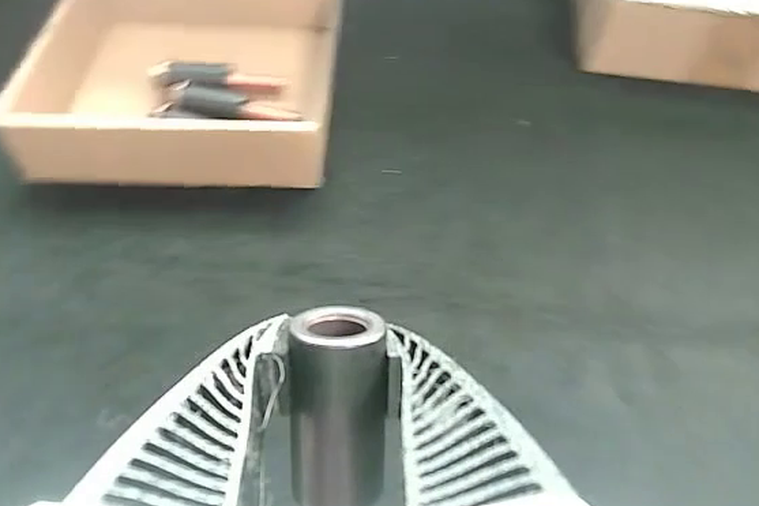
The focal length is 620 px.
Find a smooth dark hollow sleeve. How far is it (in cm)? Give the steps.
Location: (334, 427)
Edges: (289, 411), (387, 411)
Size in pixels = 387 - 289 = 98 px
True size ≈ 2.0 cm
Depth = focal length · true size / size in pixels = 620 · 2.0 / 98 = 12.7 cm
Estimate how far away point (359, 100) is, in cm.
38.2
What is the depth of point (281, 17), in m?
0.405
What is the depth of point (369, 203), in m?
0.326
